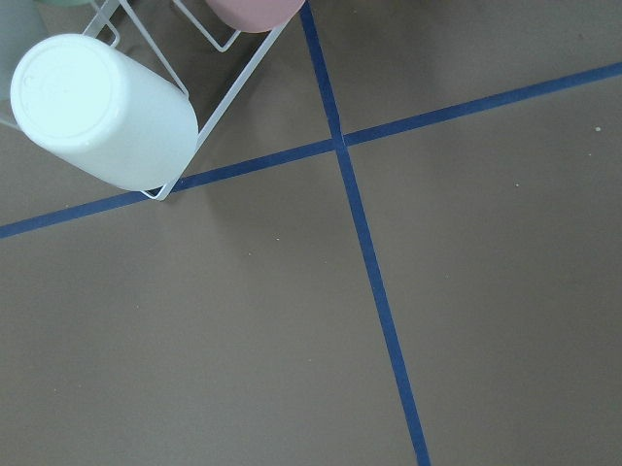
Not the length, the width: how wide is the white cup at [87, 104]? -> About 60 millimeters across.
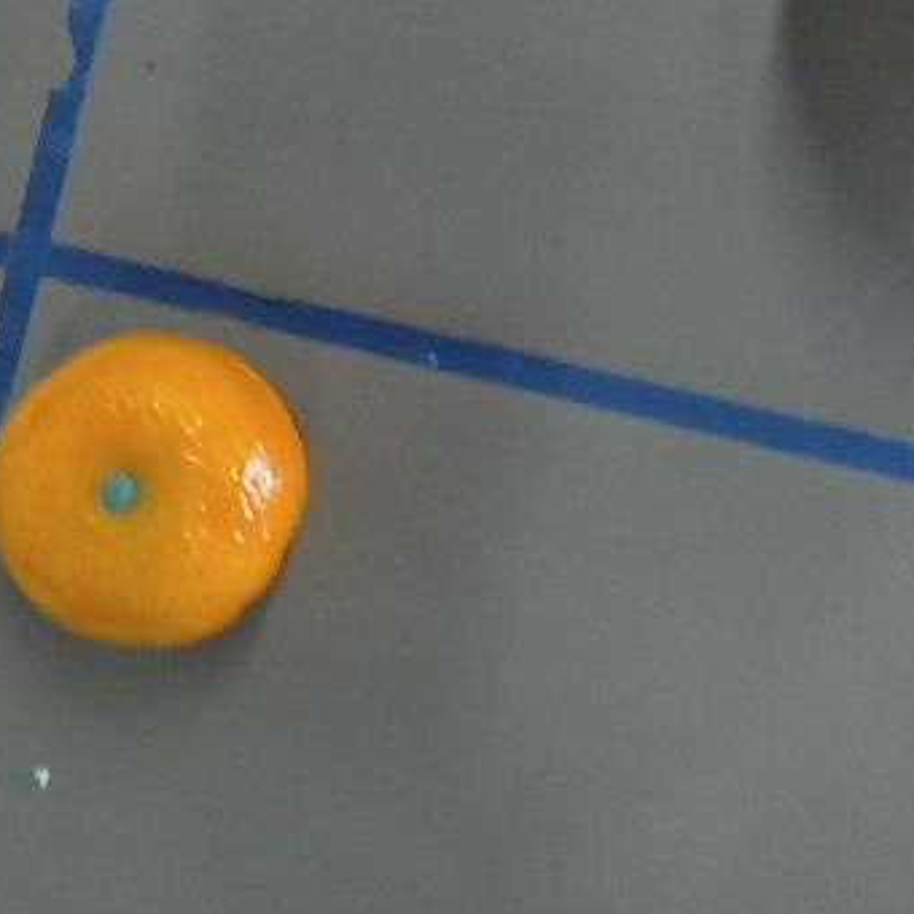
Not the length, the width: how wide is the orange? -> About 73 millimeters across.
